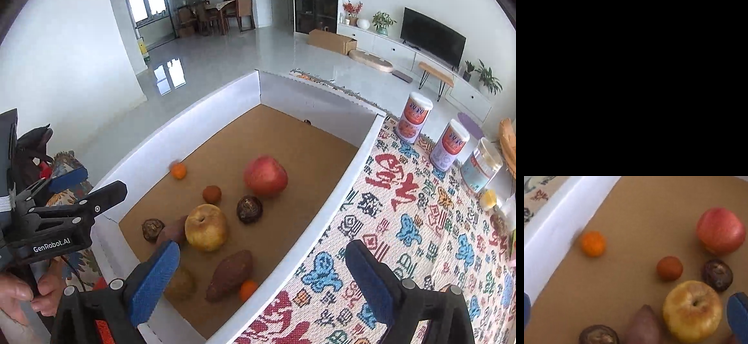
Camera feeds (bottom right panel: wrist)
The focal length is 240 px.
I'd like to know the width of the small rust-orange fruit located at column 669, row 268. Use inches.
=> about 1.3 in
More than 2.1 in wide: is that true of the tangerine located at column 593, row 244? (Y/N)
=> N
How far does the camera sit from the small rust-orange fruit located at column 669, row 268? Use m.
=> about 0.272 m
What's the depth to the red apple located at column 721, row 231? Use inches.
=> about 11.2 in
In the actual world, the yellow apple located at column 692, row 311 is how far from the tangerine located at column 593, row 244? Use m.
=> about 0.144 m
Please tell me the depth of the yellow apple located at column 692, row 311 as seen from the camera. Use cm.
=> about 21.7 cm
